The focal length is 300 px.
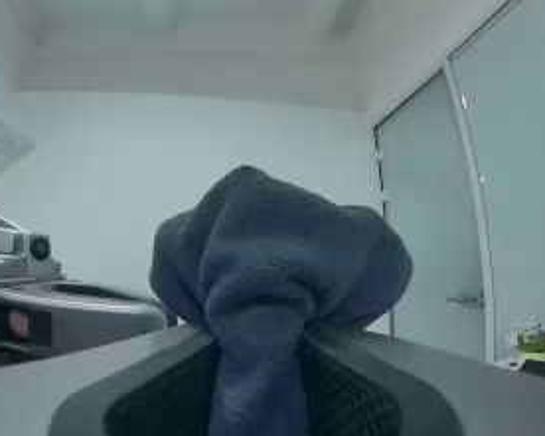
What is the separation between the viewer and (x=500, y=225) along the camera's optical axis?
122.5cm

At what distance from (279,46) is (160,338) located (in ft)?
9.162

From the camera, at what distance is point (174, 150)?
6.838 ft

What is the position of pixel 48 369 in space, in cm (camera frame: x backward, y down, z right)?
(-6.0, 4.0, -5.4)

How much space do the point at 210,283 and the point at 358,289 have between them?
0.177 ft

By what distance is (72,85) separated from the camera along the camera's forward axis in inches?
81.25

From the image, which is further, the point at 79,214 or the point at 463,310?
the point at 79,214

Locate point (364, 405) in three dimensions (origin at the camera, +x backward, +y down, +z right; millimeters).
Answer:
(-70, 48, 23)

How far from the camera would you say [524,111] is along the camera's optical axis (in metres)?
1.028

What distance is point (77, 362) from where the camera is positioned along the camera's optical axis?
68 mm

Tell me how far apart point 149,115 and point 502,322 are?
8.461 ft

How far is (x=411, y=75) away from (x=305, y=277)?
2.118 m

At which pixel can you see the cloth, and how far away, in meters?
(269, 294), 0.097 meters

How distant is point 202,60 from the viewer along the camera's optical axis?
7.432ft

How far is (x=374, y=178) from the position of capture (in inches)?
89.29

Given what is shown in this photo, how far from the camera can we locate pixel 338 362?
79mm

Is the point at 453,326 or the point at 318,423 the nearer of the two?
the point at 318,423

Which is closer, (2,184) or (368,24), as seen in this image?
(2,184)
